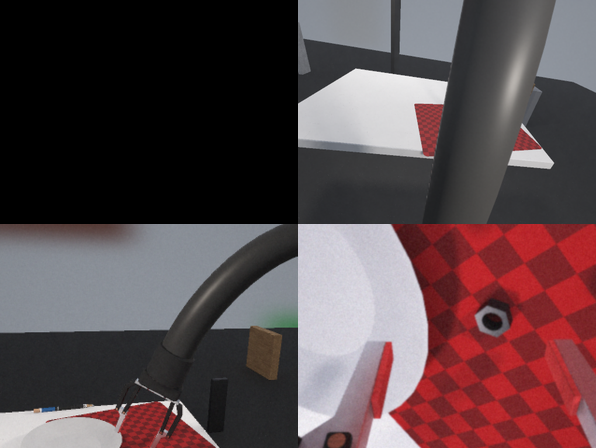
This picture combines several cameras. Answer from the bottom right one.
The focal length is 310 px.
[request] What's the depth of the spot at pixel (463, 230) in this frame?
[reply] 13.9 centimeters
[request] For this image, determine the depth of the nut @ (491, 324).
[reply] 16.0 centimeters
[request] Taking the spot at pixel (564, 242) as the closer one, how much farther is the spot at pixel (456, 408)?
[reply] 8.8 centimeters
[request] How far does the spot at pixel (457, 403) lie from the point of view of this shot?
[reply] 21.1 centimeters
